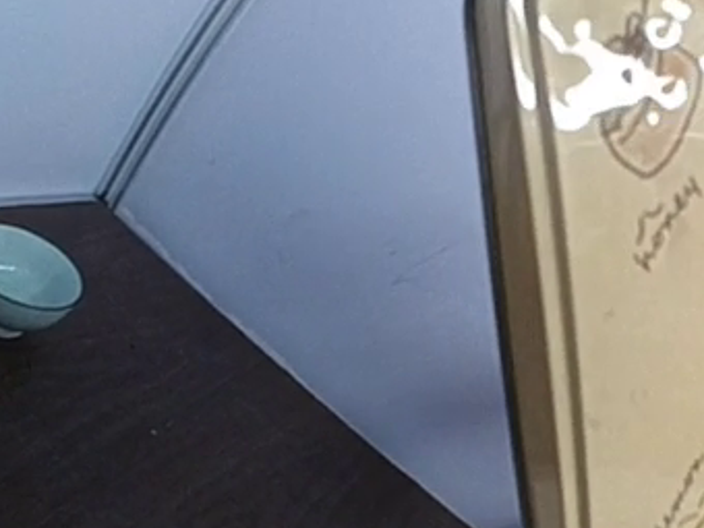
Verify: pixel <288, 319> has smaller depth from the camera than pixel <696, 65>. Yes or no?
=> no
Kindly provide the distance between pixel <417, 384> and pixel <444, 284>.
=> I get 12.3 centimetres.
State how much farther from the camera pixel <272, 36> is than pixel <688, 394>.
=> Around 73.0 centimetres deeper.
